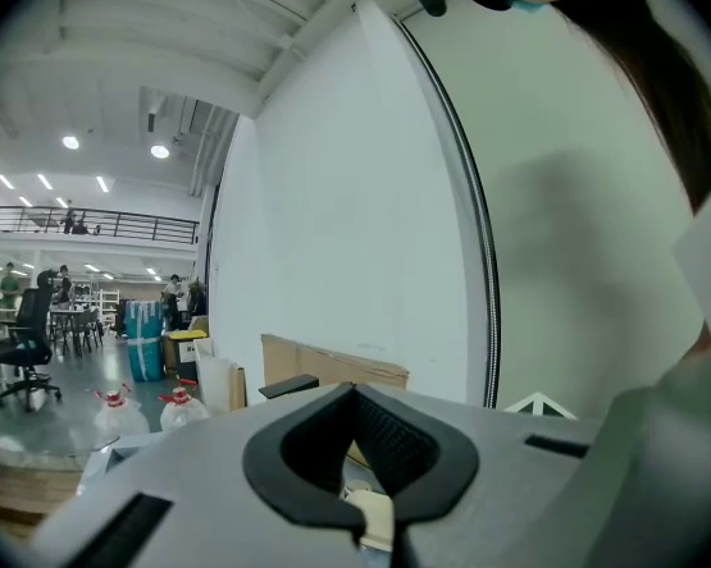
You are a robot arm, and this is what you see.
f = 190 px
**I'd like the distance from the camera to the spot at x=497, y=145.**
The spot at x=497, y=145 sits about 14.9 inches away.

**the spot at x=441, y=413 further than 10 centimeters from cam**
no

